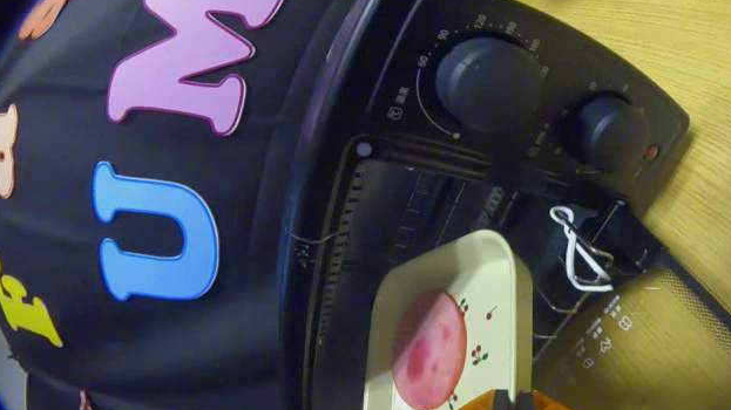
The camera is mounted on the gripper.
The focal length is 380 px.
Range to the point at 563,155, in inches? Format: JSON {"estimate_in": 6}
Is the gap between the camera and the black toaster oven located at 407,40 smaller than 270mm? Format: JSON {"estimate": true}
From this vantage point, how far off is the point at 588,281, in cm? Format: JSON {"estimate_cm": 17}
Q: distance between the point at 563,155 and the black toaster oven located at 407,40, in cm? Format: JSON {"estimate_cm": 9}
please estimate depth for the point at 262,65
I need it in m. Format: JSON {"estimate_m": 0.65}
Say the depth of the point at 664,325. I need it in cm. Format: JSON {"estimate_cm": 16}
